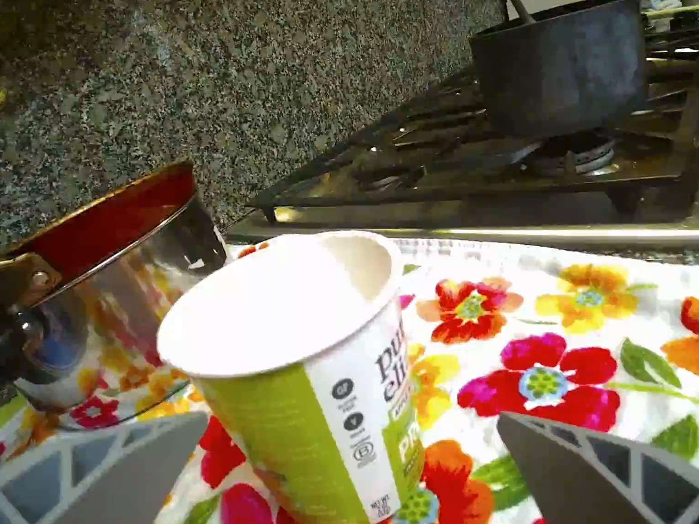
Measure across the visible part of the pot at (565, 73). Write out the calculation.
Actual span ≈ 13.6 cm
Opposite edges: (481, 91), (645, 48)
Span in the image = √((645 − 481)² + (91 − 48)²) = 170 px
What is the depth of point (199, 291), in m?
0.16
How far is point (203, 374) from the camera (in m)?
0.12
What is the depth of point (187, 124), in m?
0.57
